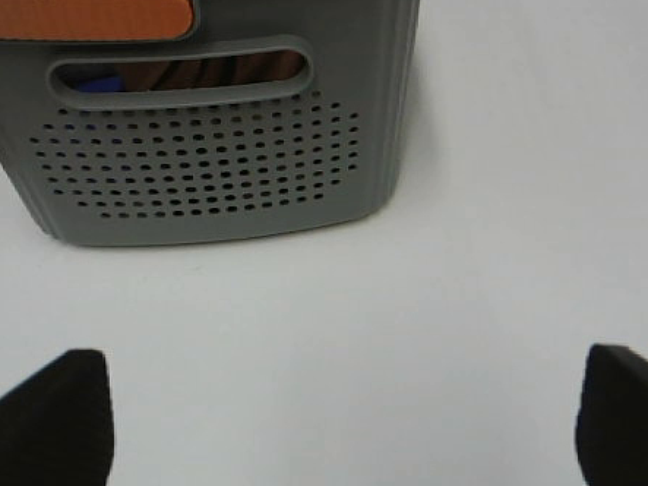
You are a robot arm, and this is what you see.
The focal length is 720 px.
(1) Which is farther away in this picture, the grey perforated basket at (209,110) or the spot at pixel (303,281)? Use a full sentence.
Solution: Comparing the spot at pixel (303,281) and the grey perforated basket at (209,110), the more distant object is the spot at pixel (303,281).
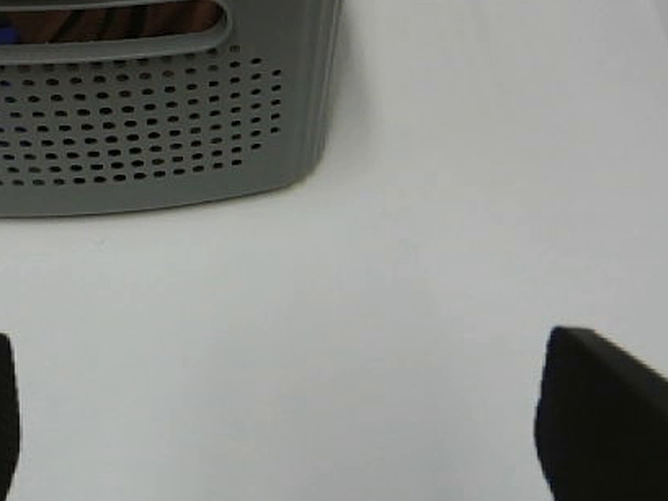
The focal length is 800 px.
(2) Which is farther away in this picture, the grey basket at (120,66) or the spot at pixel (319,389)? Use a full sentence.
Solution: Comparing the spot at pixel (319,389) and the grey basket at (120,66), the more distant object is the spot at pixel (319,389).
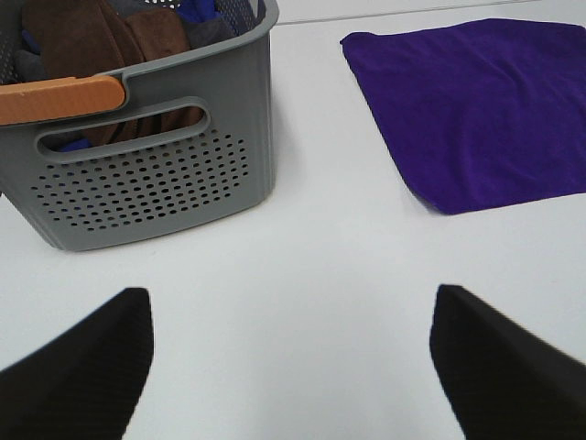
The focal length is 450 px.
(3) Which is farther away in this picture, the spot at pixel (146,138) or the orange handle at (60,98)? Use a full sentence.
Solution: Comparing the orange handle at (60,98) and the spot at pixel (146,138), the more distant object is the spot at pixel (146,138).
